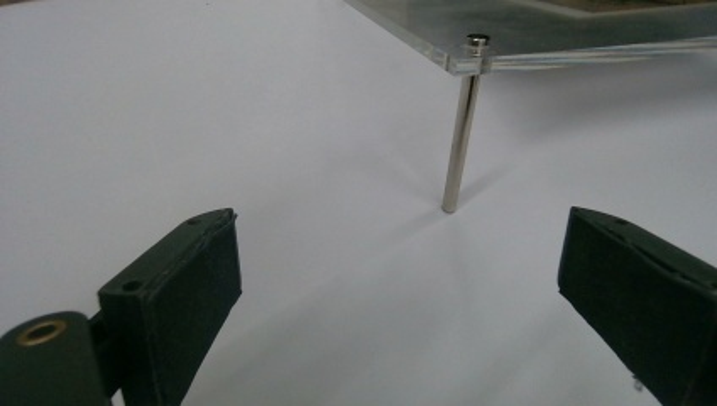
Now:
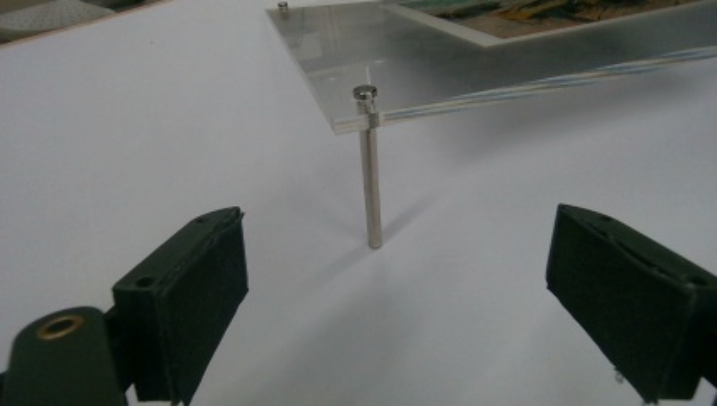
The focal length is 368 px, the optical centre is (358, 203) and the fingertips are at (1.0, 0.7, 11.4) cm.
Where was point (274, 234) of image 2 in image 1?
[341, 193]
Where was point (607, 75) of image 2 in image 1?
[702, 47]
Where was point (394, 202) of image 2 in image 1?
[473, 168]
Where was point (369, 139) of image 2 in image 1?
[472, 88]
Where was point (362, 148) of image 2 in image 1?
[461, 99]
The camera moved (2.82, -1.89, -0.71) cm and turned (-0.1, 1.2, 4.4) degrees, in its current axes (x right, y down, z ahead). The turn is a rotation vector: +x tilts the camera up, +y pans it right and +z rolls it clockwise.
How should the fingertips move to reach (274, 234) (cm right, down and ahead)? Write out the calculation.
Match in image 1: (341, 193)
Lens distortion: small
Without the rotation = (341, 193) rotated by (0.1, -1.2, -4.4) degrees = (333, 194)
Disparity in x = 333 - 274 = 59 px
Pixels from centre = 333 - 358 = -25 px
Depth = (focal length · move right - pixels from centre · move ahead) / disparity = (368 · 2.82 - (-25) · (-0.71)) / 59 = (1037.76 - 17.75) / 59 = 1020.01 / 59 = 17.3 cm
Right of the camera = (x - centre x) · depth / focal length = (274 - 358) · 17.3 / 368 = -3.9 cm
Down from the camera = (y - centre y) · depth / focal length = (234 - 203) · 17.3 / 368 = 1.5 cm
From the fingertips = (right, down, depth) - fingertips = (-3.9, 1.5, 17.3) - (1.0, 0.7, 11.4) = (-4.9, 0.8, 5.9) cm
Between the fingers? no
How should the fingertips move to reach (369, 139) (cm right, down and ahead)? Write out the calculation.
Match in image 1: (472, 88)
Lens distortion: small
Without the rotation = (472, 88) rotated by (0.1, -1.2, -4.4) degrees = (455, 80)
Disparity in x = 455 - 369 = 86 px
Pixels from centre = 455 - 358 = 97 px
Depth = (focal length · move right - pixels from centre · move ahead) / disparity = (368 · 2.82 - 97 · (-0.71)) / 86 = (1037.76 - (-68.87)) / 86 = 1106.63 / 86 = 12.9 cm
Right of the camera = (x - centre x) · depth / focal length = (369 - 358) · 12.9 / 368 = 0.4 cm
Down from the camera = (y - centre y) · depth / focal length = (139 - 203) · 12.9 / 368 = -2.2 cm
From the fingertips = (right, down, depth) - fingertips = (0.4, -2.2, 12.9) - (1.0, 0.7, 11.4) = (-0.6, -2.9, 1.5) cm
Between the fingers? no
